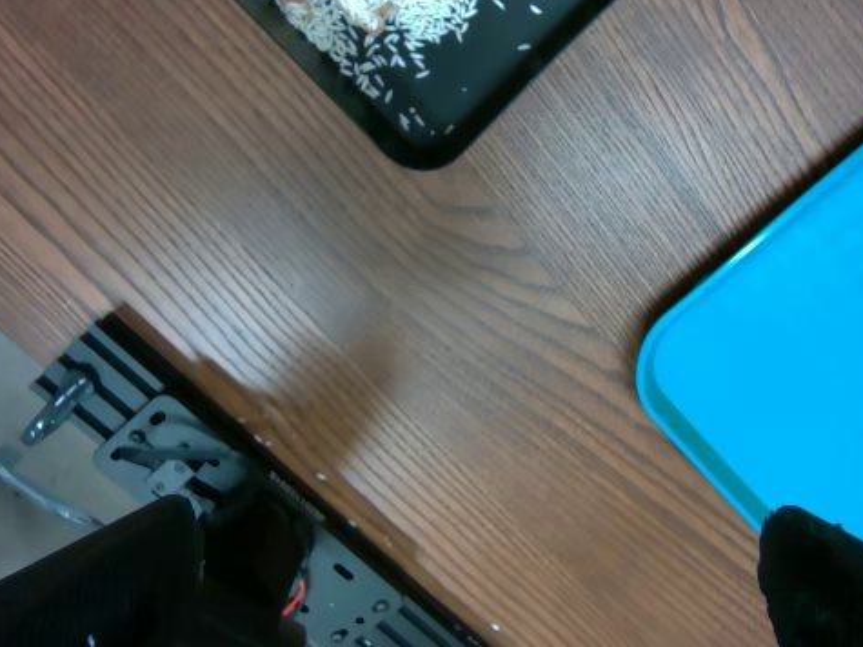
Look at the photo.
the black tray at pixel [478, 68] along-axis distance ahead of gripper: 0.252 m
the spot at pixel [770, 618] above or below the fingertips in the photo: below
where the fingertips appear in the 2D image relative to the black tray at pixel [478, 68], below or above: below
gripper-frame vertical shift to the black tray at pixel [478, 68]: up 0.056 m
